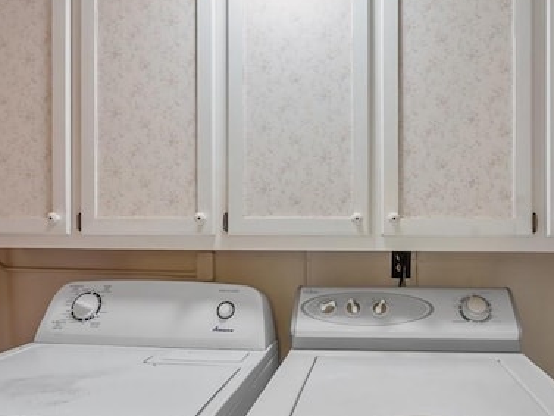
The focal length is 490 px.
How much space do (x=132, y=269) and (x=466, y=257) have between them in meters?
1.25

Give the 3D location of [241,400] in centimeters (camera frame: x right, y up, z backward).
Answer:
(-8, -47, -119)

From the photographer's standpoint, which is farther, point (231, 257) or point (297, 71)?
point (231, 257)

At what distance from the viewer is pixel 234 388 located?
46.0 inches

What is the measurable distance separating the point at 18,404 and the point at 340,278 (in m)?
1.04

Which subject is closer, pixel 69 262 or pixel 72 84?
pixel 72 84

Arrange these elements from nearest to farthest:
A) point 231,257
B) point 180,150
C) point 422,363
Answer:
point 422,363 < point 180,150 < point 231,257

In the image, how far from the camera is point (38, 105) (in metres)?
1.67

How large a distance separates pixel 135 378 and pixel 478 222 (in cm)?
101

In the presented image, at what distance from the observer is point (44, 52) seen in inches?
66.0

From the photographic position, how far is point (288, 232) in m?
1.47

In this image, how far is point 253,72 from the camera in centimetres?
152

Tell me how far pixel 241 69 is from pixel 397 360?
37.9 inches

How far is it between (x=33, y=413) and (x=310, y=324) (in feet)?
2.51

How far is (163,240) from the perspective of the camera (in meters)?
1.57

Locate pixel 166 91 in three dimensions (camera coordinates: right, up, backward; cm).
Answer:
(-32, 34, -158)

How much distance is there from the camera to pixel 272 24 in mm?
1512

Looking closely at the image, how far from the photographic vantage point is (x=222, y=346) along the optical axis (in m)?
1.53

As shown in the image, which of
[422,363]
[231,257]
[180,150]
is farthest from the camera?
[231,257]

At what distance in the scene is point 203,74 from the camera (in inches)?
60.7

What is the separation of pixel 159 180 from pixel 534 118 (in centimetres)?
112

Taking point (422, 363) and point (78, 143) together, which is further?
point (78, 143)

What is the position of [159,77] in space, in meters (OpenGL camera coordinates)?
(-0.34, 0.39, -1.59)
